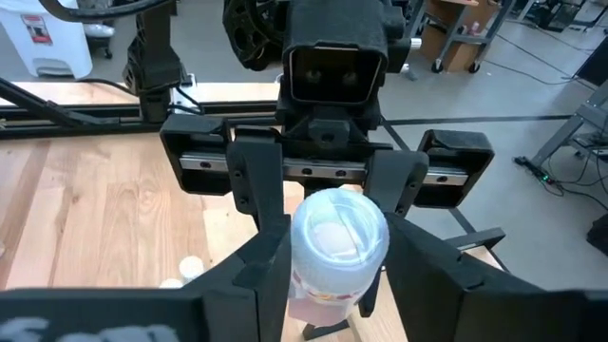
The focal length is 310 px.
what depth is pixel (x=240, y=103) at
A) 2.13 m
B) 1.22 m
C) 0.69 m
C) 0.69 m
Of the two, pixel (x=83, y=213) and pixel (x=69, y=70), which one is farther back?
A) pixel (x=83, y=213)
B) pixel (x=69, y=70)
B) pixel (x=69, y=70)
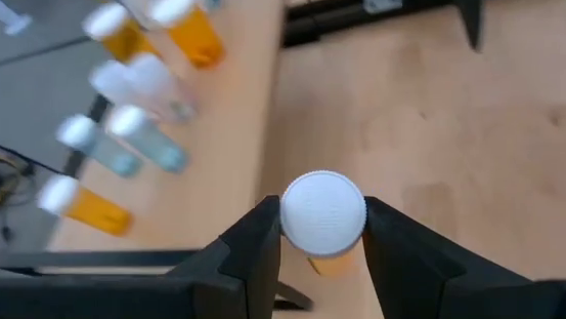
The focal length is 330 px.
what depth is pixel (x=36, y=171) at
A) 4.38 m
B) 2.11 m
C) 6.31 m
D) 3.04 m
B) 2.11 m
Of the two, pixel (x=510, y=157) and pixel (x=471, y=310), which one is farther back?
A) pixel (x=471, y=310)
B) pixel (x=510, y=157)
B) pixel (x=510, y=157)
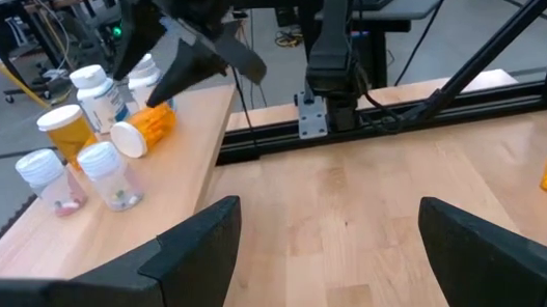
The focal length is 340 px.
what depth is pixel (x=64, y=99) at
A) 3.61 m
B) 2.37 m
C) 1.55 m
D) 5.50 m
A) 3.61 m
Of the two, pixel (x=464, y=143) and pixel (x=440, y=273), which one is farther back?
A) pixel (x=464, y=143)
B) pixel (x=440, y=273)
A) pixel (x=464, y=143)
